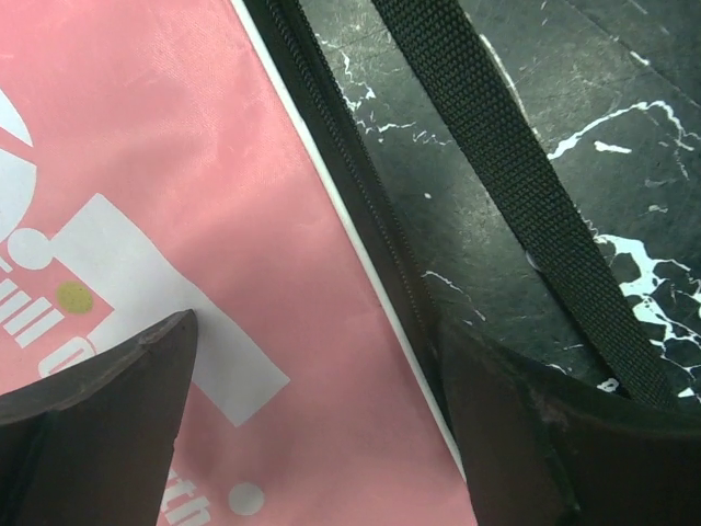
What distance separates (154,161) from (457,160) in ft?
0.287

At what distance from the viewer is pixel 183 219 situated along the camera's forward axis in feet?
0.439

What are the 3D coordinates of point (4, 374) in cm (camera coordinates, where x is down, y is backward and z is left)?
(3.5, -14.3, 11.0)

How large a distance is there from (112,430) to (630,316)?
152 millimetres

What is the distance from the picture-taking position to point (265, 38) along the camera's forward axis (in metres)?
0.128

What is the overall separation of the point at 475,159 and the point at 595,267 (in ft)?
0.169

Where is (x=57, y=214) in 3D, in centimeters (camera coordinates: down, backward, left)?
(-1.4, -13.2, 8.5)

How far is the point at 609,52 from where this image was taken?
0.136m

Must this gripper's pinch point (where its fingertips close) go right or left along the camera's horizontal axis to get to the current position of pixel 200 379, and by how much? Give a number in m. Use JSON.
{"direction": "left", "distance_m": 0.035}

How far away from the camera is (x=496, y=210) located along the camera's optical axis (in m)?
0.147

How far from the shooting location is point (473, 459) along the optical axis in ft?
0.371

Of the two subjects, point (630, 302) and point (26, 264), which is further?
point (630, 302)

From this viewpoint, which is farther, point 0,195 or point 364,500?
point 364,500

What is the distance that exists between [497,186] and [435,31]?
4.8 centimetres

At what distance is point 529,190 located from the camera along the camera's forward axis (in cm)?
14.6

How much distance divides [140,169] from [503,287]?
0.378 feet

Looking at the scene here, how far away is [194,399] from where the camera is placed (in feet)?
0.478

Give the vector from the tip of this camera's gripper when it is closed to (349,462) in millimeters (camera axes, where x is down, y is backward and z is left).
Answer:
(46, -5, -11)

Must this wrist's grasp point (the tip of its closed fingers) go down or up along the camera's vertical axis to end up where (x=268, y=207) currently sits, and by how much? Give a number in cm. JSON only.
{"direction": "up", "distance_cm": 3.5}

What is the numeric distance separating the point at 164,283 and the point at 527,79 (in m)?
0.120

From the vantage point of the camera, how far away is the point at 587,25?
0.135 metres

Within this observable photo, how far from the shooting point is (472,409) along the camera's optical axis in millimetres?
114

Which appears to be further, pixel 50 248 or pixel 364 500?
pixel 364 500

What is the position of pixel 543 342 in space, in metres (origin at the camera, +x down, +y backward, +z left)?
(0.026, -0.158, -0.063)

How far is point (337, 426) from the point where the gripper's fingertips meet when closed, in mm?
34
